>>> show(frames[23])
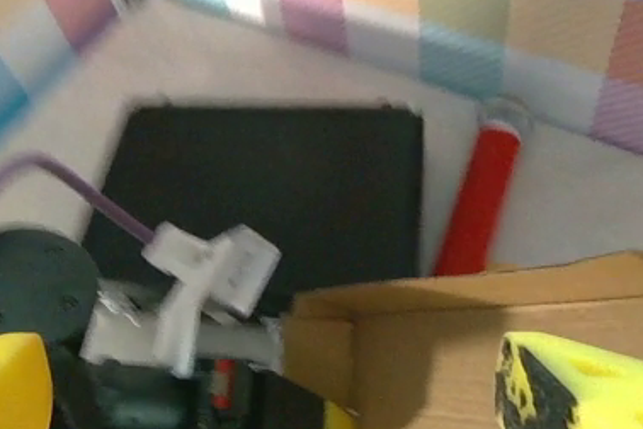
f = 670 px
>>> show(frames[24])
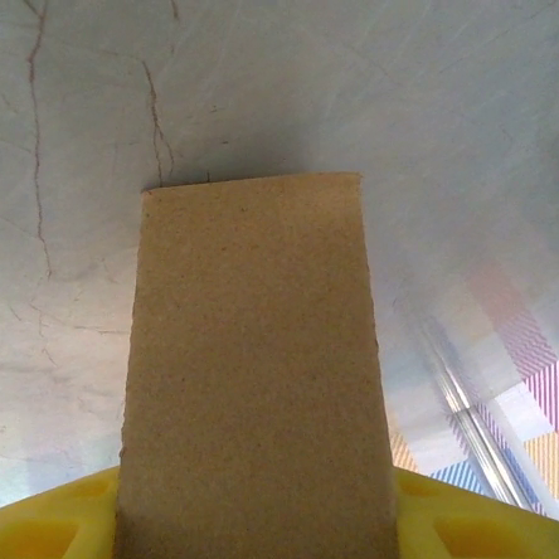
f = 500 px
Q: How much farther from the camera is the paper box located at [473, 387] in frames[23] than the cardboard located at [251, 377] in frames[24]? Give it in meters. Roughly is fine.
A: 0.23 meters
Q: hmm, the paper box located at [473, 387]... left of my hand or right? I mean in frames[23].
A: Right
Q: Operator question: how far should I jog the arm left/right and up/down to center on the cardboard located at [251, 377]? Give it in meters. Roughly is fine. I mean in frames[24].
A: Left 0.00 meters / up 0.03 meters
